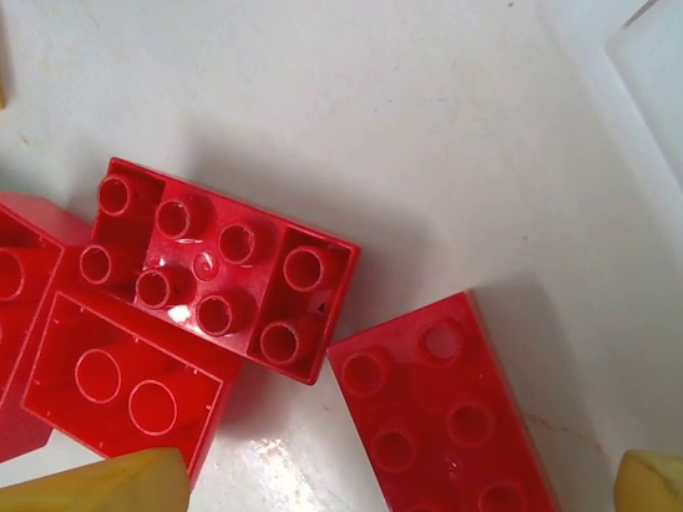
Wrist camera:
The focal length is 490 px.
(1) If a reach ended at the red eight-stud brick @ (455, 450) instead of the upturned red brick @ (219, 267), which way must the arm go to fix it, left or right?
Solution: Left
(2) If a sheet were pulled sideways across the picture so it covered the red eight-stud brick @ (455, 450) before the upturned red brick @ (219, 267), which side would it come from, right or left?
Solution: Right
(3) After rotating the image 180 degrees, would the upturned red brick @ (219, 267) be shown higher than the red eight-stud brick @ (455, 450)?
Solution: No
